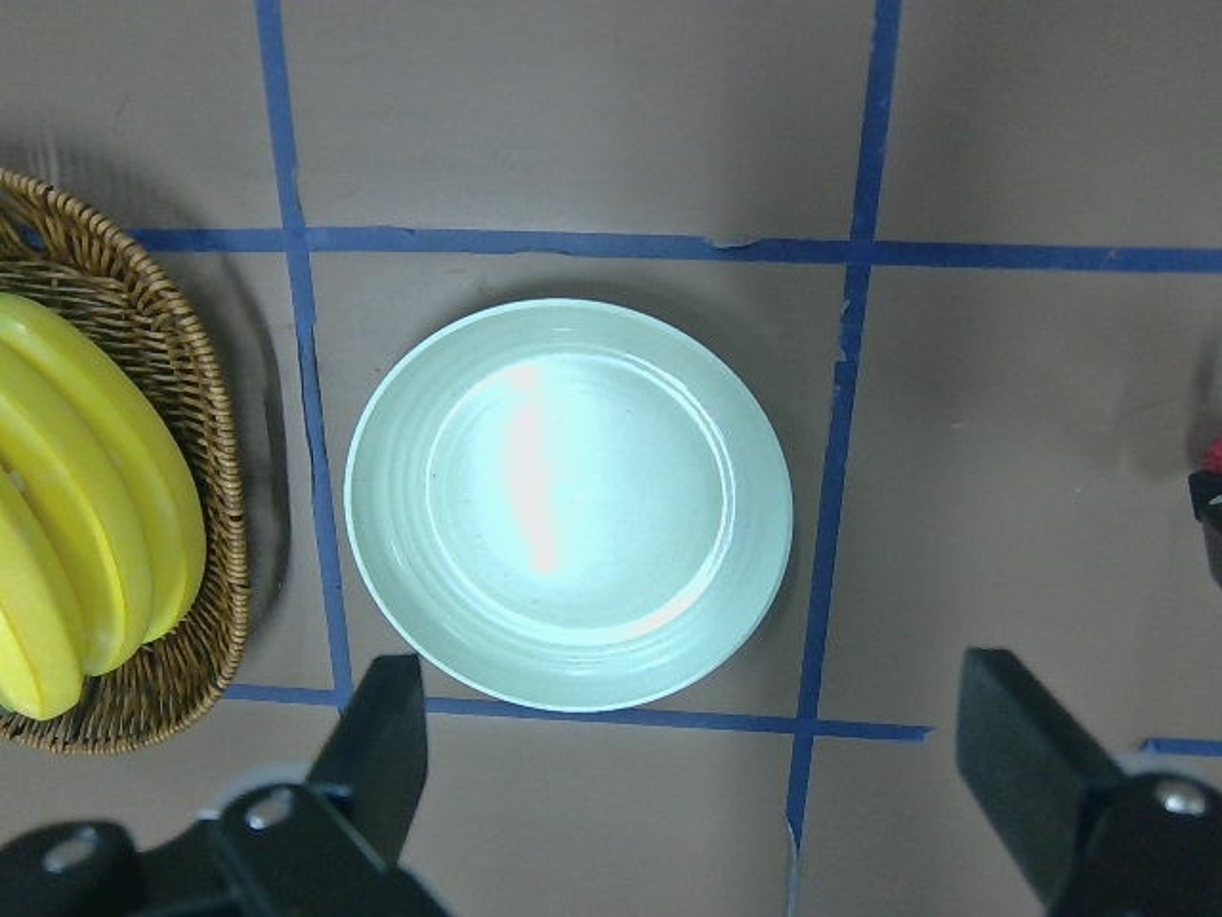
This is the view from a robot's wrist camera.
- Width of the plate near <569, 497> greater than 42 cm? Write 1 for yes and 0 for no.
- 0
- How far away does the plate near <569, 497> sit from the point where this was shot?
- Approximately 407 mm.
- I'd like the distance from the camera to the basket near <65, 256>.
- Approximately 379 mm.
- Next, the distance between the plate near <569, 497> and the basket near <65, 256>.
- Approximately 239 mm.
